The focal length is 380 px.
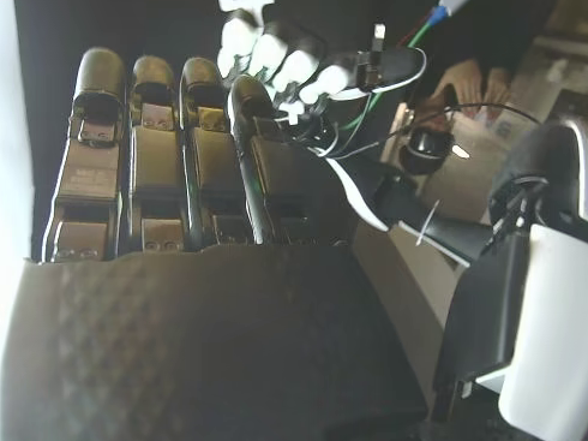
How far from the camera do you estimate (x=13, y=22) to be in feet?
1.21

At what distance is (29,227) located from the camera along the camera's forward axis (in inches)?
18.34

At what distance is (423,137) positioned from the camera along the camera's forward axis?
136.7cm

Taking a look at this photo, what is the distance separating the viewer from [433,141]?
1360 millimetres

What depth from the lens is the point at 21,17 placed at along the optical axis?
1.242ft
